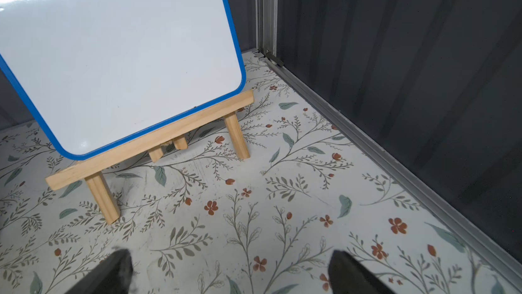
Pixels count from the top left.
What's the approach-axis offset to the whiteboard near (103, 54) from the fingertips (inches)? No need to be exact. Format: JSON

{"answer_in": 6}

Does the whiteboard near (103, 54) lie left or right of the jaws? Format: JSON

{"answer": "left"}

